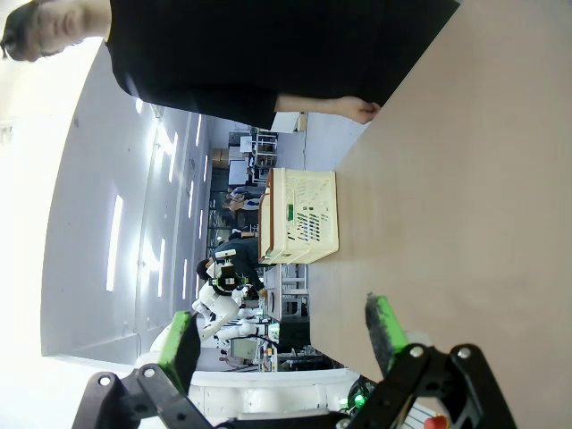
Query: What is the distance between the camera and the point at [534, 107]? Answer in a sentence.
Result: Its depth is about 0.241 metres.
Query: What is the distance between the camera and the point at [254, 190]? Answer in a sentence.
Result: Its depth is about 4.579 metres.
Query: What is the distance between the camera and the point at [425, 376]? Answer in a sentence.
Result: Its depth is about 0.090 metres.
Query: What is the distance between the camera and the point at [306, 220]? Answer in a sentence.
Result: Its depth is about 0.851 metres.
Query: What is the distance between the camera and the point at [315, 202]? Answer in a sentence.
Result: Its depth is about 0.869 metres.
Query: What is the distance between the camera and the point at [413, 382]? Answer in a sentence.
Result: Its depth is about 0.082 metres.
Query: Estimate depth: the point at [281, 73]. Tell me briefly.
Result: Depth: 0.592 metres.
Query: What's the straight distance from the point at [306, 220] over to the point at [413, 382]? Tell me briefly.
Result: Best guess: 0.771 metres.
